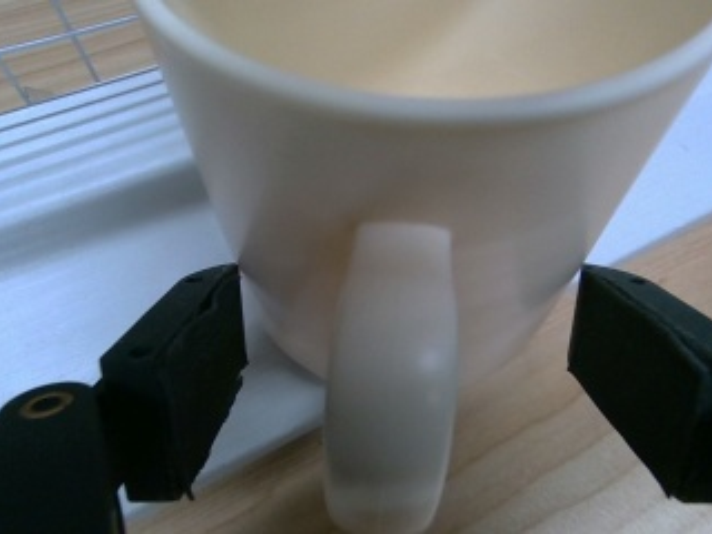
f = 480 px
Along the viewing direction, how far away is point (16, 221)? (Unit: millimetres)

151

Which one is more in the foreground, point (283, 432) or point (121, 261)?

point (283, 432)

What's the distance to point (615, 225) from the camera position? (Unit: millimetres)

148

How far into the scene is point (139, 241), counting from the camera? (Unit: millimetres)

147

Distance of point (492, 399) from the lens? (Unit: millimetres)

137

